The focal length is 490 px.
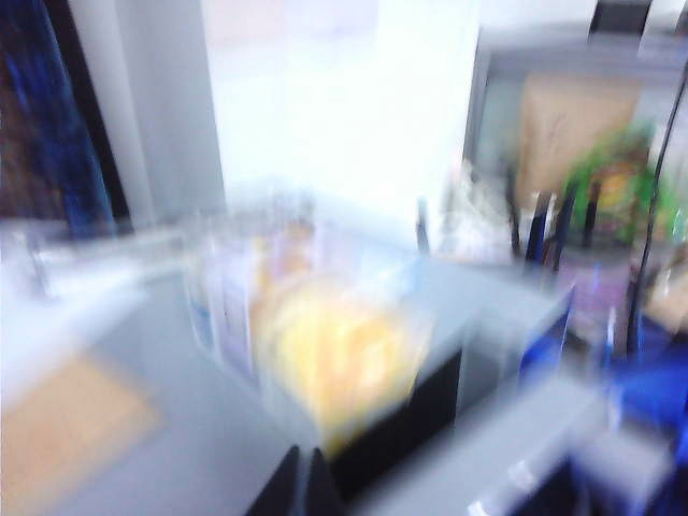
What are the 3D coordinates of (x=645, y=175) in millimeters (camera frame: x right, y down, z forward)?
(485, -138, 814)

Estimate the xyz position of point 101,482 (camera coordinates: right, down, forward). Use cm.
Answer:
(-10.6, 9.4, 20.7)

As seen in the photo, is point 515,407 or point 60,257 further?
point 60,257

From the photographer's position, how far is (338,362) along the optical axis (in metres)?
0.213

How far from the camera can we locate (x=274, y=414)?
235mm

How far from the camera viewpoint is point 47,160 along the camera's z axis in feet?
1.640

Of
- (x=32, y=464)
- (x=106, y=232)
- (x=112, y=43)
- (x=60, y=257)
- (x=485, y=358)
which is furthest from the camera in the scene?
(x=112, y=43)

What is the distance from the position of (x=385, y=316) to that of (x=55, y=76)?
0.478m

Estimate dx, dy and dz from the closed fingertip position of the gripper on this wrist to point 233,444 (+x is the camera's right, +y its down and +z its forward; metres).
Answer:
(-0.045, 0.047, 0.130)

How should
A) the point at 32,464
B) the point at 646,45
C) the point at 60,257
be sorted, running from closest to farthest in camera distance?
the point at 32,464 → the point at 60,257 → the point at 646,45

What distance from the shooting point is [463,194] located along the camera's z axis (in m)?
1.010

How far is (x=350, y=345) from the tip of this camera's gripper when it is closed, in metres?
0.125

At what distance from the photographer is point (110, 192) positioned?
0.542 m

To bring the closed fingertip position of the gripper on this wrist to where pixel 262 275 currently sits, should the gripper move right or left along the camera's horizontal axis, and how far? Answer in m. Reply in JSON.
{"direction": "left", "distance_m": 0.032}

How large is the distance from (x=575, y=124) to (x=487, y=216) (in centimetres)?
23.1

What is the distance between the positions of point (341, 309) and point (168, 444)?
0.100 meters

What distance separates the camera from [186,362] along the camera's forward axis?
272 millimetres

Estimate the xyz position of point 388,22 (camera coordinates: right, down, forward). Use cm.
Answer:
(5.3, -35.4, 73.3)

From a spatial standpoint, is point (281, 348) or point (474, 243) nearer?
point (281, 348)

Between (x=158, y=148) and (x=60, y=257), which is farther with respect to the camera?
(x=158, y=148)

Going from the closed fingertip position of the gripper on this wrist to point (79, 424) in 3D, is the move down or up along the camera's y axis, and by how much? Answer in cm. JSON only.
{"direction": "down", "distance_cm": 4.0}

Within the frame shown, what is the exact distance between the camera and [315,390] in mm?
204

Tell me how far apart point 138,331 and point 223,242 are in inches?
3.59

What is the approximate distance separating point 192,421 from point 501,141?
1.075m

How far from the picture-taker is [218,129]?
0.569 m

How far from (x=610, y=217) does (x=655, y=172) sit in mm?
102

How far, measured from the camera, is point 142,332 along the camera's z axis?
0.968 ft
